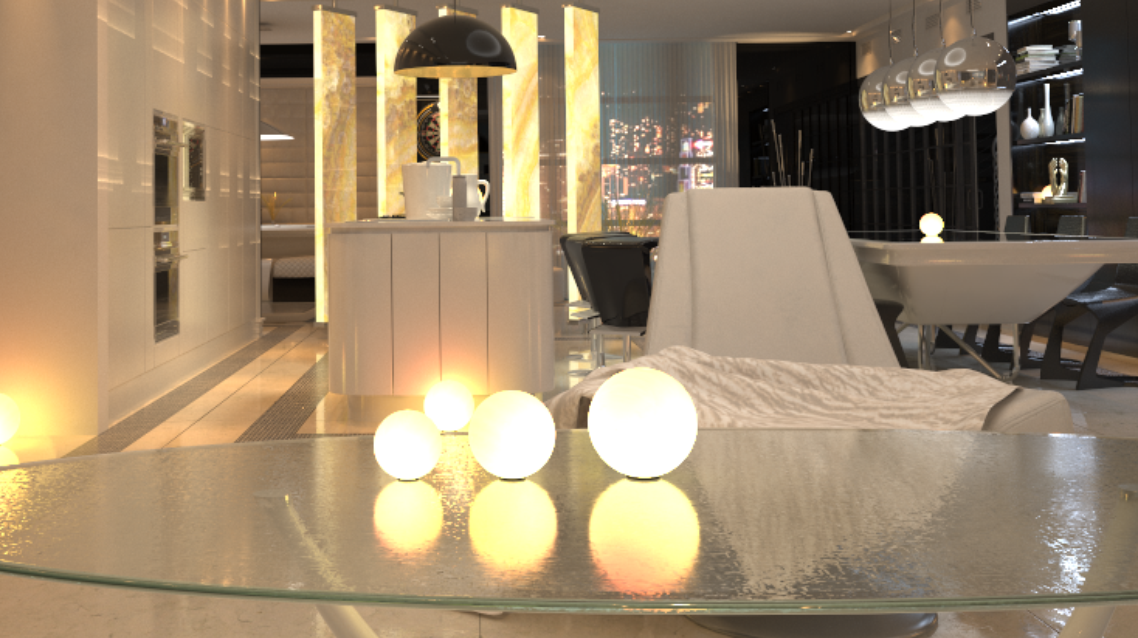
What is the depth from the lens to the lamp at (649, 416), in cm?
182.4
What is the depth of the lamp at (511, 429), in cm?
182.7
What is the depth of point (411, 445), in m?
1.783
